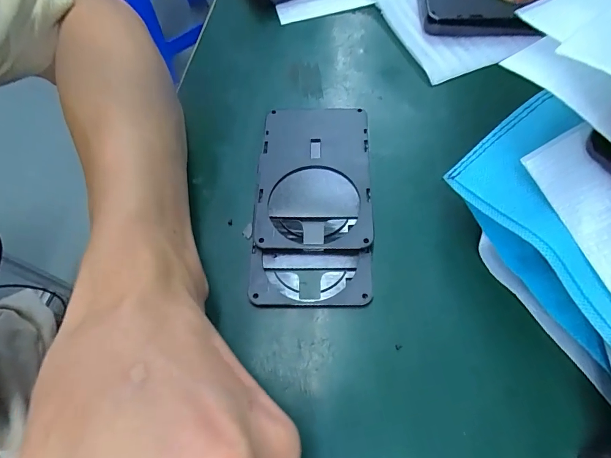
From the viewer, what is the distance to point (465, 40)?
278mm

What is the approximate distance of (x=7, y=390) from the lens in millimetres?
319

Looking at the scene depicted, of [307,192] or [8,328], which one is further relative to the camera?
[8,328]

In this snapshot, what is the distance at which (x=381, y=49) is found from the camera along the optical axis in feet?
0.928

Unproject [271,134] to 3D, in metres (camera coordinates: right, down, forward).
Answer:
(-0.022, -0.062, 0.251)

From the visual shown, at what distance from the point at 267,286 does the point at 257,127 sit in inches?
4.34

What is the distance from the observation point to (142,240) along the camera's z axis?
160 mm

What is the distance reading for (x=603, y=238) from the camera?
0.147 meters

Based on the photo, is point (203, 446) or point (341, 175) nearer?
point (203, 446)

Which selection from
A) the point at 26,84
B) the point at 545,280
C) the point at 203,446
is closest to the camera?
the point at 203,446

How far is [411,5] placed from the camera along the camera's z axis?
291 millimetres

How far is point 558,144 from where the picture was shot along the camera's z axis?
159 mm

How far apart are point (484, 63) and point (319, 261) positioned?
0.622 feet

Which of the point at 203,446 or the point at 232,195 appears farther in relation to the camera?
the point at 232,195

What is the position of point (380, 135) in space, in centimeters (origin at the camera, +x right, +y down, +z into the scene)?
(5.1, -6.3, 25.9)

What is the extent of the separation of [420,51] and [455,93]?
0.041 meters

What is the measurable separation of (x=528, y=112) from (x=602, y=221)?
6.9cm

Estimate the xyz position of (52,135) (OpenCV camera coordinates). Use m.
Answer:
(-0.210, -0.078, 0.318)

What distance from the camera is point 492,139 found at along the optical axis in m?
0.194

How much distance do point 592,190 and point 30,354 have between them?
432 mm

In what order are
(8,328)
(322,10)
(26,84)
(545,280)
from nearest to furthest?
(545,280) < (26,84) < (322,10) < (8,328)

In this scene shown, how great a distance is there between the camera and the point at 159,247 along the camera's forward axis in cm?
16.4

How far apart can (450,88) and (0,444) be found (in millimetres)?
434
